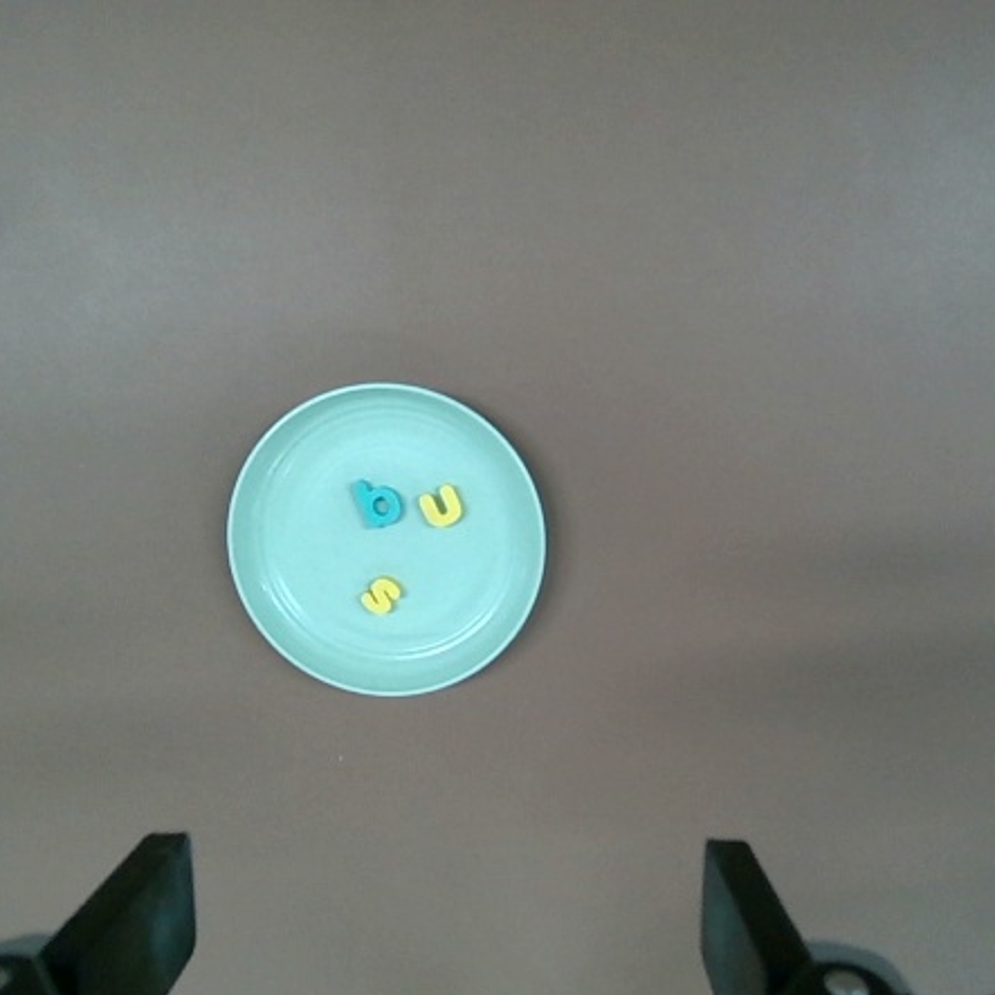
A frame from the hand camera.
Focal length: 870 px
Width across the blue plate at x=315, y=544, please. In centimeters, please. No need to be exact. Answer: 20 cm
